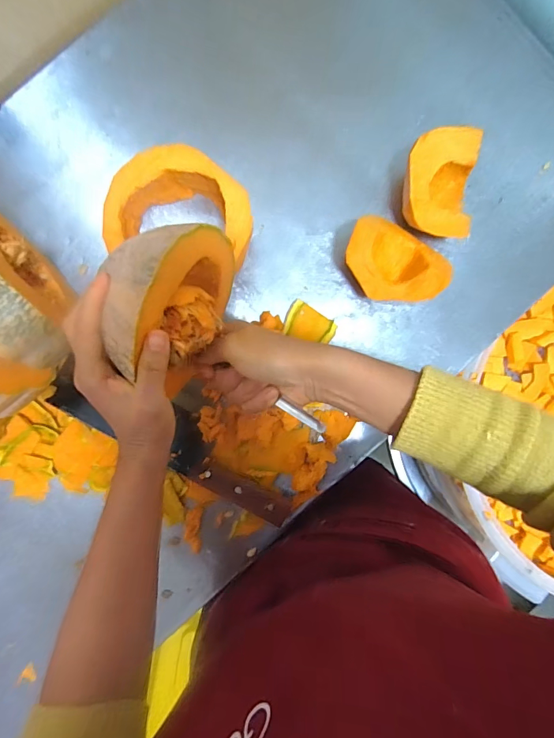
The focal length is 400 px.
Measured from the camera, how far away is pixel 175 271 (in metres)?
0.268

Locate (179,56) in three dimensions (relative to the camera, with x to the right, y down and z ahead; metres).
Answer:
(-0.121, -0.388, 0.491)

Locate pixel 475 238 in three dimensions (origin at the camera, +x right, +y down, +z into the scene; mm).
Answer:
(244, -160, 486)

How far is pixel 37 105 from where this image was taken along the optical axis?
1.549ft

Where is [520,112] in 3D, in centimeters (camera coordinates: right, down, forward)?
(29.5, -31.1, 47.8)

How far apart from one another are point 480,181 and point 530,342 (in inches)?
10.65

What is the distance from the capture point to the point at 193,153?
40.8 cm

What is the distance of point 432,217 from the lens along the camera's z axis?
0.435 metres

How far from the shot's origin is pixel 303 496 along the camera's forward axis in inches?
18.25

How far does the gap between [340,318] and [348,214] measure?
0.410 feet

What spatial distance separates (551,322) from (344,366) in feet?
1.644

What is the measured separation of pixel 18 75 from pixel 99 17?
0.119 m

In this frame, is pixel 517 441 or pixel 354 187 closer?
pixel 517 441

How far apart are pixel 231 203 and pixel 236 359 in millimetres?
195

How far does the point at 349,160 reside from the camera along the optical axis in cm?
48.6

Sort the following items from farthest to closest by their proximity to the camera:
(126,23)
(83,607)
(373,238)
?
(126,23)
(373,238)
(83,607)

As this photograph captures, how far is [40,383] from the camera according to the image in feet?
1.290

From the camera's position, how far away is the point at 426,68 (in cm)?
50.8

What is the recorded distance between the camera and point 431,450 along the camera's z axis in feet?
0.936

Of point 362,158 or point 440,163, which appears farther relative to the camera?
point 362,158

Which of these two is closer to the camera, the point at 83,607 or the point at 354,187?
the point at 83,607

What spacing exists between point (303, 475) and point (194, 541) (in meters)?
0.152

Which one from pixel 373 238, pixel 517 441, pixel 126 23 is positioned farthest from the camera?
pixel 126 23
